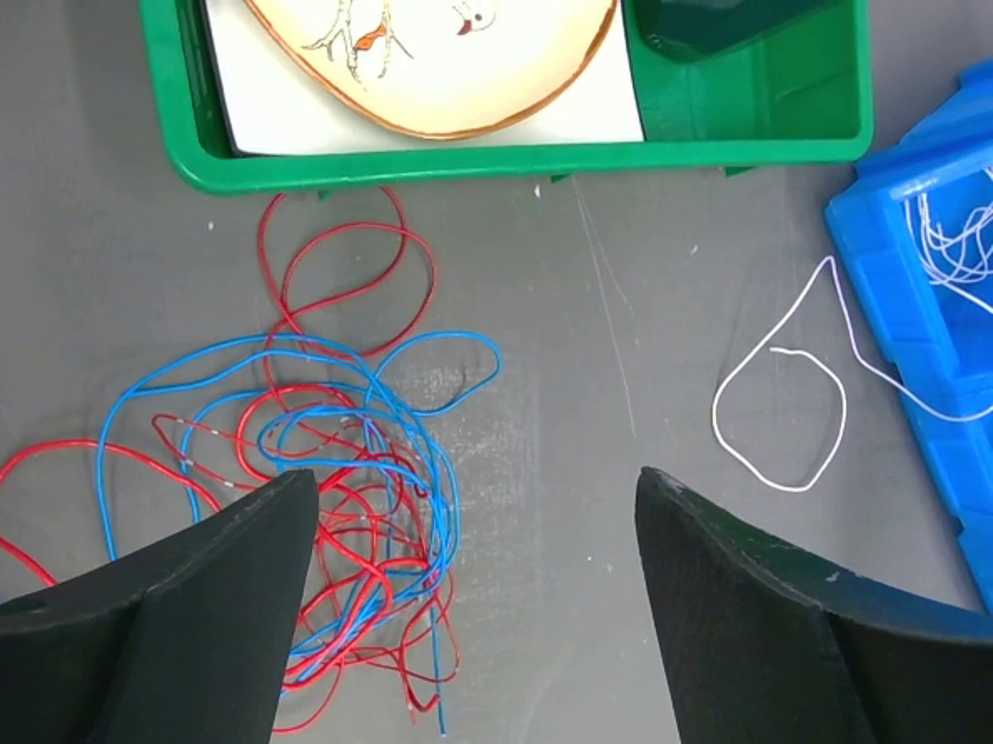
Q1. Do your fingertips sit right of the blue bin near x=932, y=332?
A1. nope

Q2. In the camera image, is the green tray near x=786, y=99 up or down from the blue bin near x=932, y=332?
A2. up

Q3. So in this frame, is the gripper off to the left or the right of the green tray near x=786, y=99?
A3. left

